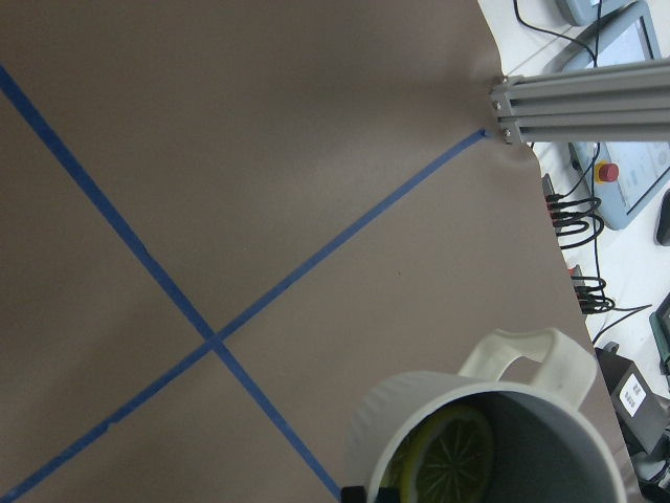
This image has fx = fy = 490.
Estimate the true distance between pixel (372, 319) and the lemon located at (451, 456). Around 28.5 centimetres.
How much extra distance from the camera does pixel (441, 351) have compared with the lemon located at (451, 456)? 33.9 centimetres more distance.
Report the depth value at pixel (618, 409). Close to 83.4 centimetres.
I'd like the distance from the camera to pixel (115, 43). The camera is 34.4 centimetres from pixel (115, 43).
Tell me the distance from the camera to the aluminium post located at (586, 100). It's about 42.9 centimetres away.
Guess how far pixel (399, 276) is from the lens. It's 50.6 centimetres away.
